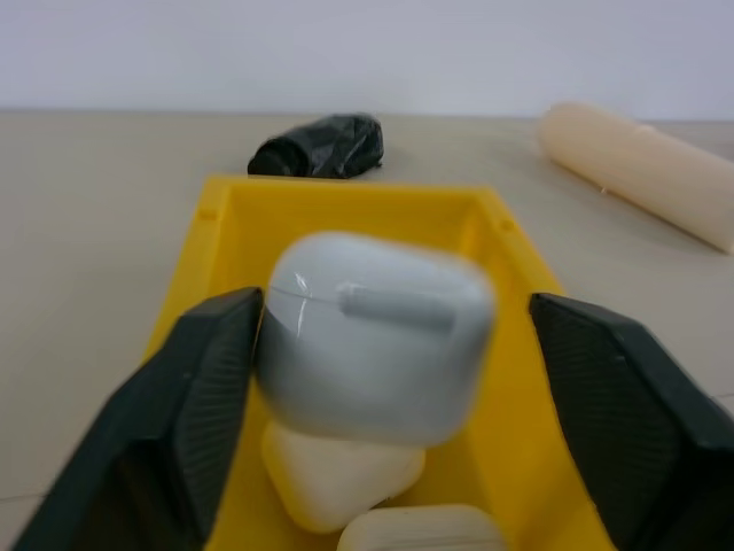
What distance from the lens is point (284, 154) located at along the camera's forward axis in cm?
36.9

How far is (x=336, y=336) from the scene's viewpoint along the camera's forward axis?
0.088 metres

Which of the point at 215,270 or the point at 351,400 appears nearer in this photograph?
the point at 351,400

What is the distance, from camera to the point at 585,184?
0.460 m

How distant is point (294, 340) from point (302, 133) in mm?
311

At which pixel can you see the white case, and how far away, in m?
[374,333], 0.088 m

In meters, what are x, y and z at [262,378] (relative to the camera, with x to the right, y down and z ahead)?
(-0.021, 0.020, 0.095)

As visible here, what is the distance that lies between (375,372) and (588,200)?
1.371 feet

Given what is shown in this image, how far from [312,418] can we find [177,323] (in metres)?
0.035

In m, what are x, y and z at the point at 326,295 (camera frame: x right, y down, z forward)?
(-0.007, 0.003, 0.089)

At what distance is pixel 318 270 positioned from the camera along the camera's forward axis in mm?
92

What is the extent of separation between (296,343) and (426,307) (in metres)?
0.026

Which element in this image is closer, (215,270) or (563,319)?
(563,319)

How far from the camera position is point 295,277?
9.2 centimetres

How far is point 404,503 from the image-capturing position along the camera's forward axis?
0.571 ft

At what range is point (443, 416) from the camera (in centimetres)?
9.3

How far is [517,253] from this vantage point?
0.164 meters

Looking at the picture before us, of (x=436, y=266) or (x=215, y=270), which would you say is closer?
(x=436, y=266)
